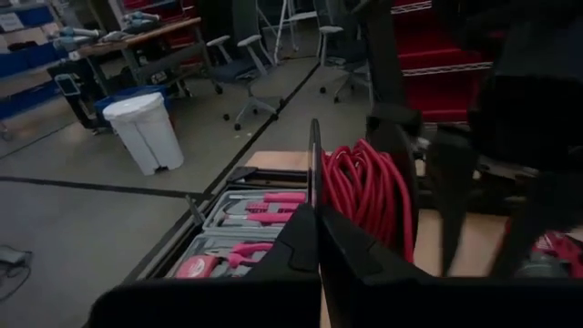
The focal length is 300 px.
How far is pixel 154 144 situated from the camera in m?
2.435

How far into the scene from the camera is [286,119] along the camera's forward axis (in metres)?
2.976

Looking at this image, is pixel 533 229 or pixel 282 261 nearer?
pixel 282 261

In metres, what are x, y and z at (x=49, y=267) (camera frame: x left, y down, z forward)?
(1.520, 0.629, 1.820)

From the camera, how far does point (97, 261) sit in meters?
1.778

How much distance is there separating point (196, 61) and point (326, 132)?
8.852 feet

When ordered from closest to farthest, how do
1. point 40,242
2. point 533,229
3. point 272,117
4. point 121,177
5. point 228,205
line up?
point 533,229 → point 228,205 → point 40,242 → point 121,177 → point 272,117

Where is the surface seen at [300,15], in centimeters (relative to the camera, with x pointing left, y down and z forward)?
(-10.9, -249.2, 483.2)

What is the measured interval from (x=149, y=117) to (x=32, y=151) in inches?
104.51

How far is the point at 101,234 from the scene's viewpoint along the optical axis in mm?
2000

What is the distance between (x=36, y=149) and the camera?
3729 millimetres

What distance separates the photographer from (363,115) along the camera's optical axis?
272.4cm

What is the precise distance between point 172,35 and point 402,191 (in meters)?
4.428

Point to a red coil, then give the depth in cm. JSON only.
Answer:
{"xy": [370, 193], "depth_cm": 12.2}

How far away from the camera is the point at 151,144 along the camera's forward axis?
95.69 inches

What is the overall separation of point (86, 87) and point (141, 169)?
162.5 cm

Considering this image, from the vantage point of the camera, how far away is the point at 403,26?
1.537 metres

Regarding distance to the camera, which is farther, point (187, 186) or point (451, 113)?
point (187, 186)
